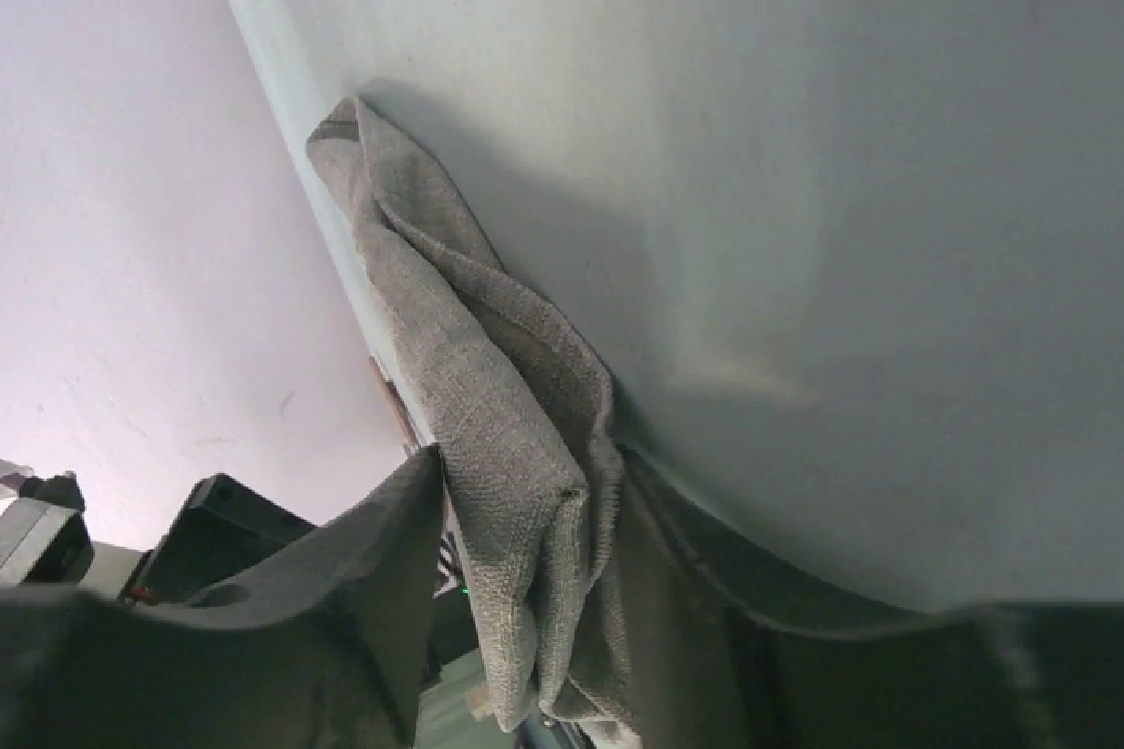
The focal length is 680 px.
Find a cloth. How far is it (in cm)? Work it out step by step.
Position in the image: (508, 379)
Edges: (433, 433), (607, 374)
Size in the image = sqrt((607 - 433)^2 + (433 - 374)^2) = 184 px
Real size: about 3.8 cm
Distance = focal length * real size / size in the image = 680 * 3.8 / 184 = 14.0 cm
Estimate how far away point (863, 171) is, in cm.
6.7
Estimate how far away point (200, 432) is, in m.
0.818
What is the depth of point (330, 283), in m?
0.827
